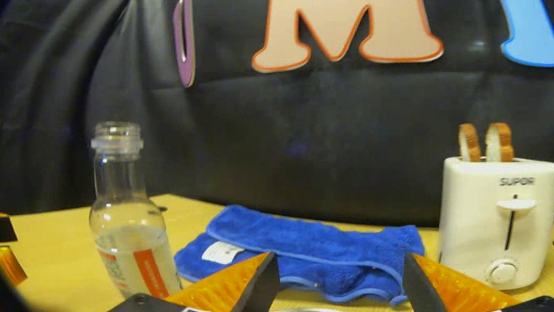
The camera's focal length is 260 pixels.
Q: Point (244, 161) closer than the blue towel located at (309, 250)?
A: Nope
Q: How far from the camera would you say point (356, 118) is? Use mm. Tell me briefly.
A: 441 millimeters, roughly.
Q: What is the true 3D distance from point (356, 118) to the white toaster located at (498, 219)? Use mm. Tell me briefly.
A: It comes to 322 millimeters.
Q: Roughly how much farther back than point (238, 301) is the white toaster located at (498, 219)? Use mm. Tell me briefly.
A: Close to 71 millimeters.
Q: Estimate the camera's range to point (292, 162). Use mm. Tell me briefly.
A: The depth is 524 millimeters.
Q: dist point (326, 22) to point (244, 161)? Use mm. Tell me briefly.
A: I'd say 381 millimeters.
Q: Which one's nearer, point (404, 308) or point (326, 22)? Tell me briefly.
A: Point (404, 308) is closest.
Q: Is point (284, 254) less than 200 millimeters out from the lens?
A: Nope
